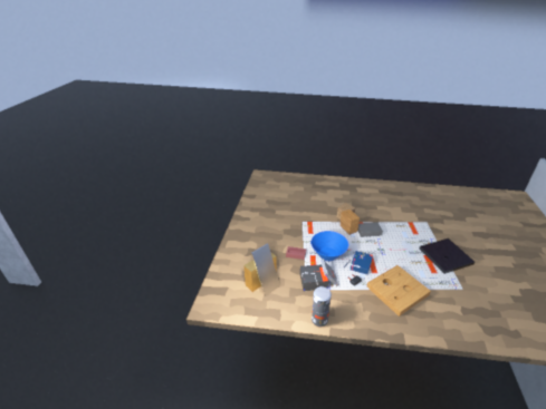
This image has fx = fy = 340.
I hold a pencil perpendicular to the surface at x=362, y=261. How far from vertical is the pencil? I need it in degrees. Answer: 1 degree
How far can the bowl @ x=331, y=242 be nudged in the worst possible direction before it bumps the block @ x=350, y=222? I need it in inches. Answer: 3.5 in
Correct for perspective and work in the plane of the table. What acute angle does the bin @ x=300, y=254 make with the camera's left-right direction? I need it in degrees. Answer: 13 degrees
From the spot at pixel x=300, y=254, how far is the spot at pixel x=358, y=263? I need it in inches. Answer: 8.8 in
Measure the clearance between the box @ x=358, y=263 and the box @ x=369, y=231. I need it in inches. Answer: 4.7 in
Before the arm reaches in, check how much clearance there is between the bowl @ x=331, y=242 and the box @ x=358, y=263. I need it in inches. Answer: 1.6 in
